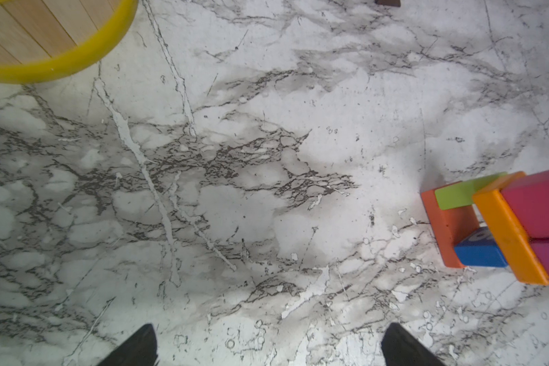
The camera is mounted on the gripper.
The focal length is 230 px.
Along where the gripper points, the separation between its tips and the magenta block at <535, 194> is 4.8 centimeters.
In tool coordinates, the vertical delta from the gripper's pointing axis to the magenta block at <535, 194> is 3.9 centimeters up.
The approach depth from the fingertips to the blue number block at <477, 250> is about 6.6 centimeters.
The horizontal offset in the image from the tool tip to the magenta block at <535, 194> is 14.2 centimeters right.
